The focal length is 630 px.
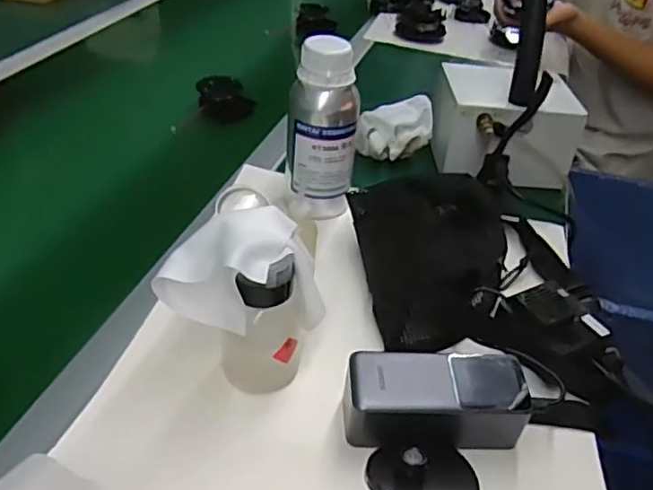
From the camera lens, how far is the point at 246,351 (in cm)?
48.8

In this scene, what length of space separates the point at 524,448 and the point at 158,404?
0.28 m

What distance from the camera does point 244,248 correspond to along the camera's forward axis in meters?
0.43

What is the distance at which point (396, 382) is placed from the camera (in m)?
0.45

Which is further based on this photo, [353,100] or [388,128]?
[388,128]

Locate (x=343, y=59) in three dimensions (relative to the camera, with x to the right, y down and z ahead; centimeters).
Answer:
(1.6, -18.0, 61.7)

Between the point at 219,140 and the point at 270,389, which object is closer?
the point at 270,389

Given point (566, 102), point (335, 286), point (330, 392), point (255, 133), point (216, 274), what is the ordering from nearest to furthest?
point (216, 274) < point (330, 392) < point (335, 286) < point (566, 102) < point (255, 133)

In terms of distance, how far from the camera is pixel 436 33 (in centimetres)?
118.7

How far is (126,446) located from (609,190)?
3.266 ft

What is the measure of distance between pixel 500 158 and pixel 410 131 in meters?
0.12

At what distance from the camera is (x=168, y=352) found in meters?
0.51

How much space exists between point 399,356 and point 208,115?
0.51m

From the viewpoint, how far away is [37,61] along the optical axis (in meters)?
1.00

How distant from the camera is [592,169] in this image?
1.20m

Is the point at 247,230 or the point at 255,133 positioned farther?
the point at 255,133

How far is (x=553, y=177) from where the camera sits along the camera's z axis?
2.517ft

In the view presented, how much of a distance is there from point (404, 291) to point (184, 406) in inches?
8.13

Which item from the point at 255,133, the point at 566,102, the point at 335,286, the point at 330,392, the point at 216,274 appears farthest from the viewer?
the point at 255,133

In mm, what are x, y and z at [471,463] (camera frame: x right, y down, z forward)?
(106, 159, 450)

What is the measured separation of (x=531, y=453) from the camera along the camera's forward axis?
0.46 metres

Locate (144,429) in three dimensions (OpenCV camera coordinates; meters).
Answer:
(-0.131, 0.133, 0.455)

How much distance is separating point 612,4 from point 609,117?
0.761 ft
